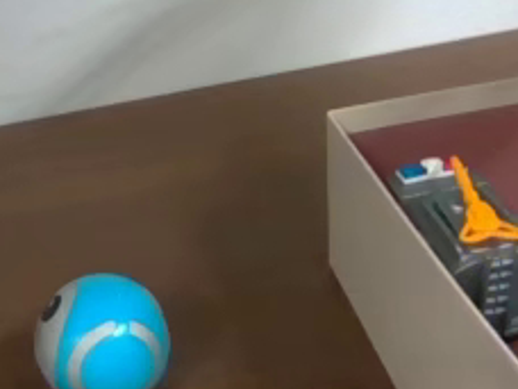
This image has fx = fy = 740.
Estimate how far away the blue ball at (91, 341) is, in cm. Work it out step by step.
Physical size ≈ 5.5 cm
Endpoints: (37, 341), (169, 341)
Size in the image = 169 − 37 = 132 px
Distance = focal length × physical size / size in the image = 740 × 5.5 / 132 = 30.8 cm
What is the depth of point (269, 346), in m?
0.36
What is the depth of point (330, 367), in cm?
34.2
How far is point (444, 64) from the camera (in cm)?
61.8
